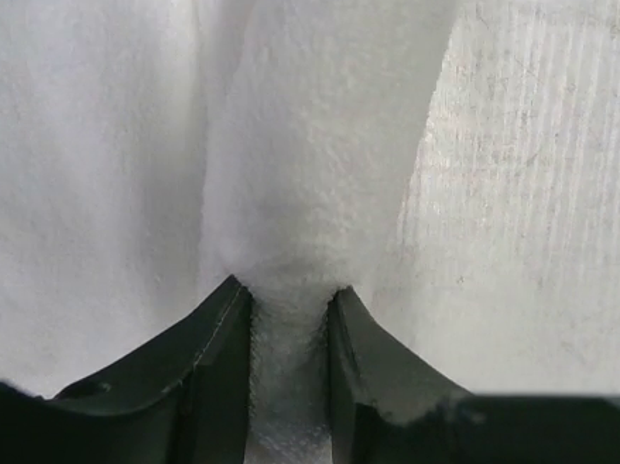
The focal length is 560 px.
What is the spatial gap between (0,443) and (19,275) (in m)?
0.14

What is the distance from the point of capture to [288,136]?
11.5 centimetres

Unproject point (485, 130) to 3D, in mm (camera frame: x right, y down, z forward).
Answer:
(53, -31, 169)

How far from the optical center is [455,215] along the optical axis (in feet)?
0.57

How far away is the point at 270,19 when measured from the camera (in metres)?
0.11

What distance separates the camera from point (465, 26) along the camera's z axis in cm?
15.9

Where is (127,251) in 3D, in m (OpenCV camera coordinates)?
(-0.054, 0.006, 0.164)

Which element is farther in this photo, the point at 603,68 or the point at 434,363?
the point at 434,363

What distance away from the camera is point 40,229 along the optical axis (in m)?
0.16

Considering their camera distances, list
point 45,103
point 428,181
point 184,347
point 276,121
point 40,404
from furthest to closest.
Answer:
point 428,181 > point 45,103 > point 276,121 > point 184,347 > point 40,404

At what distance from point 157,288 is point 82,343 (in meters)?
0.03

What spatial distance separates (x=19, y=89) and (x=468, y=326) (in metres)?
0.15

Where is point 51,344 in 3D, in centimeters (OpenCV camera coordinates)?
(-7.9, 3.4, 16.9)

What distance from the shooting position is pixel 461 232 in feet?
0.58

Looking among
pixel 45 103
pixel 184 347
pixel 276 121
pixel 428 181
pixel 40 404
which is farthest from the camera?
pixel 428 181

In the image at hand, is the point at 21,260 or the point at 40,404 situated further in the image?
the point at 21,260

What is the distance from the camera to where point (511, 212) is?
0.18 m

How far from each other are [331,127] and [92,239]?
0.09 metres

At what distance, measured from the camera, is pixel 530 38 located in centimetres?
16.3

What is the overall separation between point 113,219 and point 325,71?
0.08 m

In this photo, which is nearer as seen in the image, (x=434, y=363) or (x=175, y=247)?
(x=175, y=247)

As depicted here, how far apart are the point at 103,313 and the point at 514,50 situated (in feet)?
0.48

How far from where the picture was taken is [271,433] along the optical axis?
130 mm
